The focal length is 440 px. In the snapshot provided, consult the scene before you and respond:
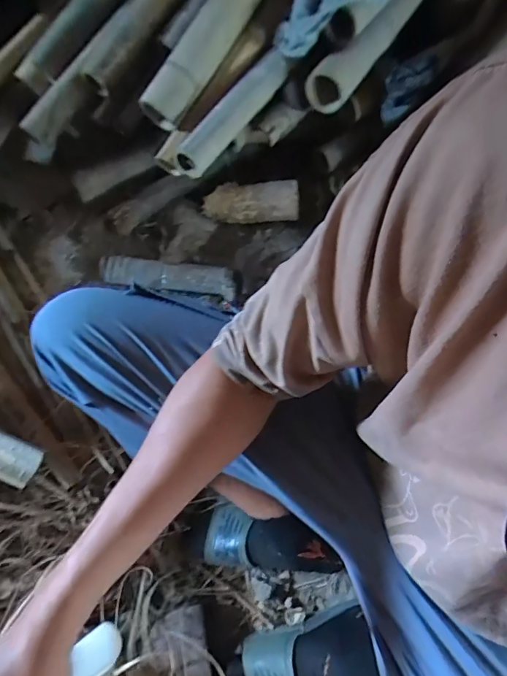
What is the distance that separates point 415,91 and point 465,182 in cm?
78.2

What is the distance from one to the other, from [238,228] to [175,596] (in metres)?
0.69

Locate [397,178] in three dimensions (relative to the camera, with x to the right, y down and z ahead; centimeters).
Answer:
(7.4, -8.2, 22.3)

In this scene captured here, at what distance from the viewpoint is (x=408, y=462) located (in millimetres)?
342

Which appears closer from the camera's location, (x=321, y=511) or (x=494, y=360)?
(x=494, y=360)

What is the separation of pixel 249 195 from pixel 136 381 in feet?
1.79

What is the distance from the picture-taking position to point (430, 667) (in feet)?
1.29

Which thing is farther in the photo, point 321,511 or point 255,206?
point 255,206

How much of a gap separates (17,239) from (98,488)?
0.56m

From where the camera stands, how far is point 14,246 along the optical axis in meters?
0.90

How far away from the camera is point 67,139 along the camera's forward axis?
2.690 ft

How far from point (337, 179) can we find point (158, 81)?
383 millimetres

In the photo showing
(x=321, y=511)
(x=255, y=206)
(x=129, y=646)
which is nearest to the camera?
(x=321, y=511)

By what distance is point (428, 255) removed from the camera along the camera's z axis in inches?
8.79

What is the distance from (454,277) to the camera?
0.719ft

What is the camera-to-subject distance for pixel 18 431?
72.3 cm

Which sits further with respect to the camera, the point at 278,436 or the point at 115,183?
the point at 115,183

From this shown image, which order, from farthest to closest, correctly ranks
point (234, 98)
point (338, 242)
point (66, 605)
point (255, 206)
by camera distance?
point (255, 206) > point (234, 98) > point (66, 605) > point (338, 242)

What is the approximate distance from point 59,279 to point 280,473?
0.66 meters

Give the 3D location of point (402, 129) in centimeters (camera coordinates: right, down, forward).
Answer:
(8.1, -11.3, 23.6)

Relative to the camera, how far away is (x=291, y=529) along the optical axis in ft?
2.01

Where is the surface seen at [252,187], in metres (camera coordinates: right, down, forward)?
(-0.002, -0.309, 0.898)

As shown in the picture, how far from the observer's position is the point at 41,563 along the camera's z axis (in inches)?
26.50
